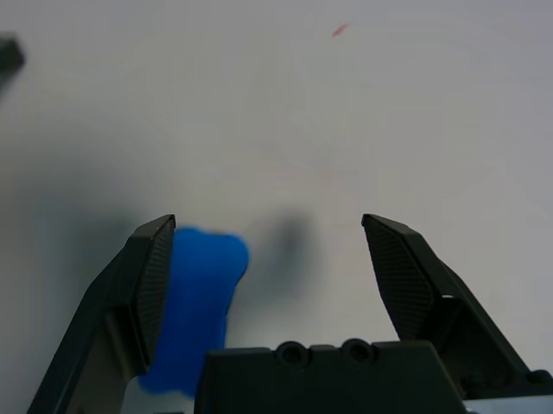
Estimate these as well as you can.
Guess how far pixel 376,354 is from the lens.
6.6 cm

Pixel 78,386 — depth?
6.1 cm

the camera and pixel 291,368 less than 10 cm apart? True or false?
true

